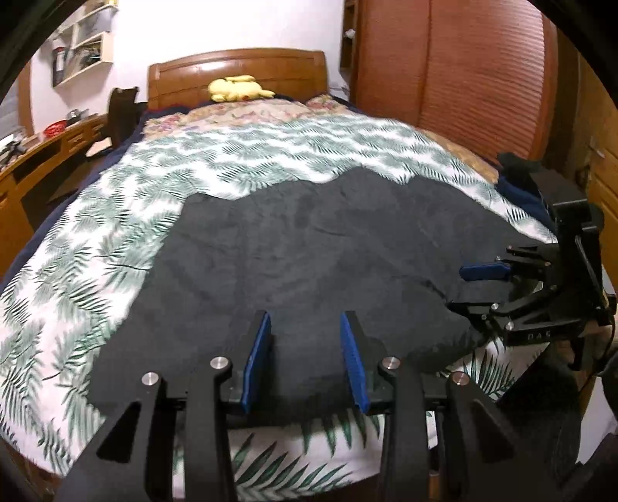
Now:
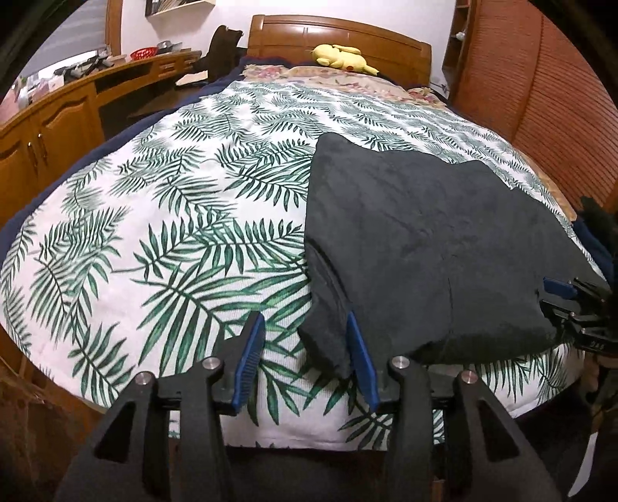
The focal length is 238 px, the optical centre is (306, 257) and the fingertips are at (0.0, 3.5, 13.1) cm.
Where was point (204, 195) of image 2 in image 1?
[88, 298]
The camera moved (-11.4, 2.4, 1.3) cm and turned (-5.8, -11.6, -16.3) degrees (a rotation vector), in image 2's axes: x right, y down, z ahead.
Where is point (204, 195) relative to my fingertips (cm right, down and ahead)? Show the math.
In image 1: (88, 298)
Lens distortion: too large to triangulate
Depth by eye: about 23.3 cm
Right of the camera: about -11.0 cm
Down from the camera: about -6.6 cm
From the fingertips = (right, down, depth) - fingertips = (-11.0, -6.6, 23.3) - (0.0, 3.5, 13.1) = (-11.0, -10.1, 10.2) cm
Between the fingers? no
